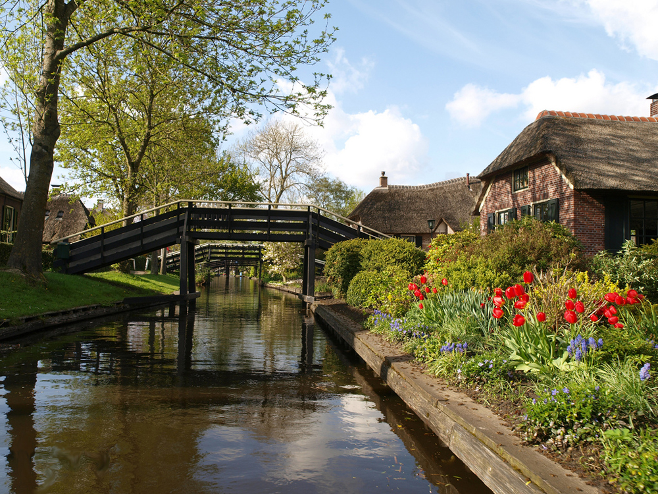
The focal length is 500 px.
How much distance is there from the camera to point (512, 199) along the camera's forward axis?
838 inches

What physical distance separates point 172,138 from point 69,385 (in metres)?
19.5

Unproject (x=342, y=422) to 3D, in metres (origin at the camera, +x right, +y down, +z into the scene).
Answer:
(0.14, 1.84, 5.26)

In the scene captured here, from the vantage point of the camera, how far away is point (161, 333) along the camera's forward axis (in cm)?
1160

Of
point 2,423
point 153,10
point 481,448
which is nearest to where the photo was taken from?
point 481,448

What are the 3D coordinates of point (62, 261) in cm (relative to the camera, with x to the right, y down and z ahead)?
(-952, 51, 1797)

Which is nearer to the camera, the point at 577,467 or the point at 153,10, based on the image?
the point at 577,467

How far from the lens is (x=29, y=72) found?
1650 cm

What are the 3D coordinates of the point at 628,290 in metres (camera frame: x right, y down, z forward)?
(3.60, 0.52, 6.04)

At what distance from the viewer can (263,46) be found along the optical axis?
41.0 feet

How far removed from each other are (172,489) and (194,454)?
2.22 feet

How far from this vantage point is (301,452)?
14.4 ft

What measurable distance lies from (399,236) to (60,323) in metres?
29.4

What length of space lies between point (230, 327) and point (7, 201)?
93.0ft

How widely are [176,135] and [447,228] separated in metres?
21.4

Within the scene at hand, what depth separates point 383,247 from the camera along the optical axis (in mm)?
14164

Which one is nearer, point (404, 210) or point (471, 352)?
point (471, 352)

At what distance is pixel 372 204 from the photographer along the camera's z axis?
39.6 meters

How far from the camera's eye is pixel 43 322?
430 inches

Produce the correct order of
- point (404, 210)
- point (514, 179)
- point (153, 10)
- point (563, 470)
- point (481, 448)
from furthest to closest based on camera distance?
point (404, 210), point (514, 179), point (153, 10), point (481, 448), point (563, 470)

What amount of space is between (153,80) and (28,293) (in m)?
13.0

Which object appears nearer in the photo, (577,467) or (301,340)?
(577,467)

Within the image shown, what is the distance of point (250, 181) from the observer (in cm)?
4475
